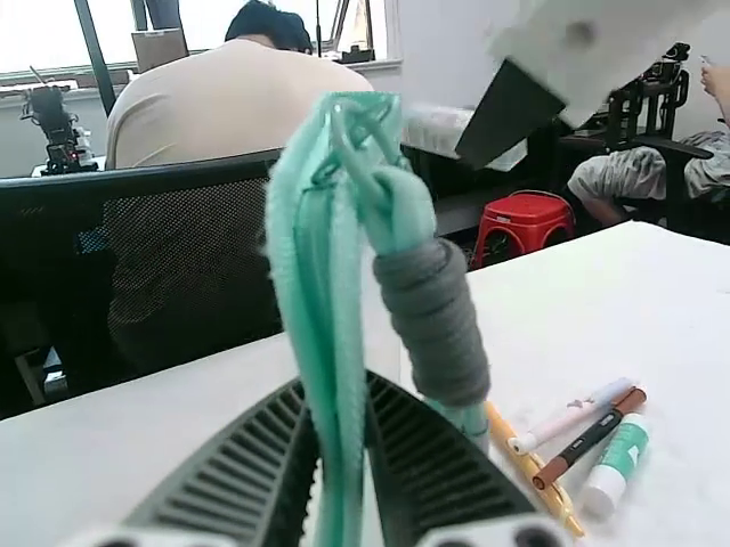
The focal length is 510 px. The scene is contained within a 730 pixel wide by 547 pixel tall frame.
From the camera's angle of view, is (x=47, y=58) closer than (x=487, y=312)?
No

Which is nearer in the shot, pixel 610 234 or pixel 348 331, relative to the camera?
pixel 348 331

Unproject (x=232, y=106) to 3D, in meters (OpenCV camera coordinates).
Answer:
(-0.202, -0.254, 0.777)

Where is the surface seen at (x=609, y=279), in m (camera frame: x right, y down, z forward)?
(0.274, 0.005, 0.582)

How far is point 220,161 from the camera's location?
54.6cm

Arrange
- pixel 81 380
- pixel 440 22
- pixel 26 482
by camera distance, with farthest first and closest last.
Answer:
1. pixel 440 22
2. pixel 81 380
3. pixel 26 482

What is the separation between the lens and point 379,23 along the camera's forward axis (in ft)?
8.615

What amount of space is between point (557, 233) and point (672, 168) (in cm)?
46.6

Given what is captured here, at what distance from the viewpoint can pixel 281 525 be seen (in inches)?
3.48

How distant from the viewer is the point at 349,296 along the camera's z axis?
105mm

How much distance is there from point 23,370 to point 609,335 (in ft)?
5.266

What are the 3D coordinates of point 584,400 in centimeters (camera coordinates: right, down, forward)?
(15.8, 9.1, 37.4)

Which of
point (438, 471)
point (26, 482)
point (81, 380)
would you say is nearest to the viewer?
point (438, 471)

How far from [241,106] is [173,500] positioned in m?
0.767

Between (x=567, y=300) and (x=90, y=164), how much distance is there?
0.974 meters

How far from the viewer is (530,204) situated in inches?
79.27

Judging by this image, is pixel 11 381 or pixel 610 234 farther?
pixel 11 381

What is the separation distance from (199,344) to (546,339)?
1.587 ft

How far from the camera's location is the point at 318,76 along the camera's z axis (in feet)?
2.753

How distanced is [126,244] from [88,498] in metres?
0.317

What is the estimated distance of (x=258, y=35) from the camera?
3.016 ft

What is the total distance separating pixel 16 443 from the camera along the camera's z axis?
0.413 metres

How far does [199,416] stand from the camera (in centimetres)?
42.6
